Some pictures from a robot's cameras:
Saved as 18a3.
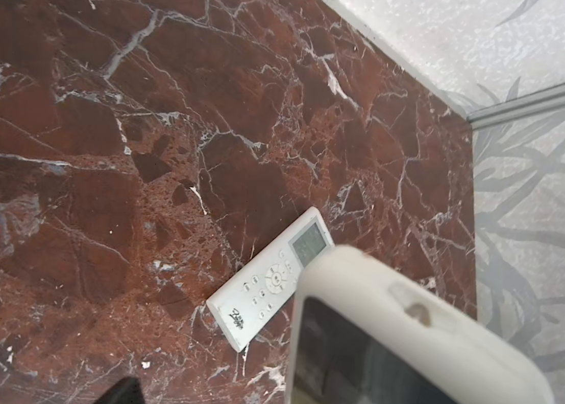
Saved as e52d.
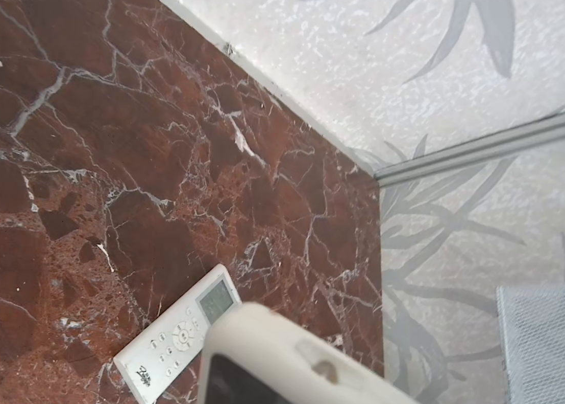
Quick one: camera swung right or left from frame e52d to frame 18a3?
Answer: left
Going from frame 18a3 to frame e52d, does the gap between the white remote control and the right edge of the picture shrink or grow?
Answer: grow
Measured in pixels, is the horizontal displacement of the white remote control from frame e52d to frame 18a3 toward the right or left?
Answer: right
